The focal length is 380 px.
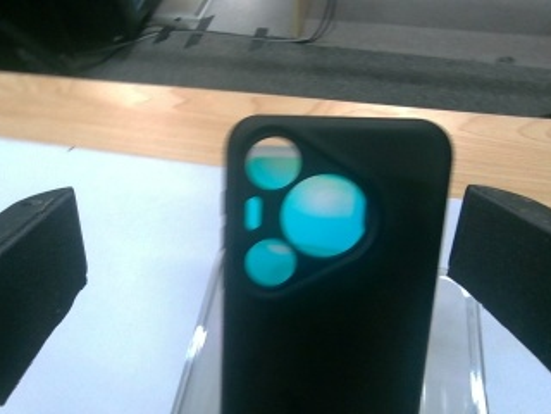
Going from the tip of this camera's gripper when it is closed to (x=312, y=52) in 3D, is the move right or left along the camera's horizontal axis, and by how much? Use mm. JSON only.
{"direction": "right", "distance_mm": 141}

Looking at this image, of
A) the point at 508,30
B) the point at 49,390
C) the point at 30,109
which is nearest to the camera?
the point at 49,390

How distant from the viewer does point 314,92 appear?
133.9 centimetres

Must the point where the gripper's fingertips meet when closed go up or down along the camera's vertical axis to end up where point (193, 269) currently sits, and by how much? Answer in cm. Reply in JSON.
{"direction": "down", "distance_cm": 3.3}

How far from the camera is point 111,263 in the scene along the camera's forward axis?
0.771ft

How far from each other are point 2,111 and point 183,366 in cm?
32.4

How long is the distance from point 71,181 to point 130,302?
11.4 cm

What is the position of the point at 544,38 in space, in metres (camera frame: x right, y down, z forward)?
(0.980, -0.615, 1.460)

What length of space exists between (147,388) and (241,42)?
4.962ft

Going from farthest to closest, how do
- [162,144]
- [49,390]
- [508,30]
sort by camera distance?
[508,30]
[162,144]
[49,390]

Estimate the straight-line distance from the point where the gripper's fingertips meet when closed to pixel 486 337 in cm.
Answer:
15.8

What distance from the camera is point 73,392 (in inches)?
7.66

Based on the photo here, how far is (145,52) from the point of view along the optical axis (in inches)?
58.48

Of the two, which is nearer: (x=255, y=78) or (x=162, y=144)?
(x=162, y=144)

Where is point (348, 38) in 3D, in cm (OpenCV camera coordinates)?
(28.3, -65.8, 149.3)

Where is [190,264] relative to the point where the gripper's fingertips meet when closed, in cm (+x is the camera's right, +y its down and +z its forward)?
(-5.2, 3.0, 12.0)

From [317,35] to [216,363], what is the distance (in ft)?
5.028

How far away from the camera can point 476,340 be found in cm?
20.5

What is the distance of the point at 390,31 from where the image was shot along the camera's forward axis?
4.941 ft

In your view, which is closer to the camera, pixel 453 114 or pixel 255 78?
pixel 453 114

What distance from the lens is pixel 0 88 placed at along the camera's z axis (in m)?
0.367

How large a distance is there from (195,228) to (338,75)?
4.162 ft

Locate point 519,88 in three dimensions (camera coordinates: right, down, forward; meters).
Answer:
(0.808, -0.394, 1.321)

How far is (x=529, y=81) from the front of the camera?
1337mm

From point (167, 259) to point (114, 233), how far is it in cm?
4.5

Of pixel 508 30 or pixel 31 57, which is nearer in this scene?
pixel 31 57

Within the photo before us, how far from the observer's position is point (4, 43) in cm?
116.3
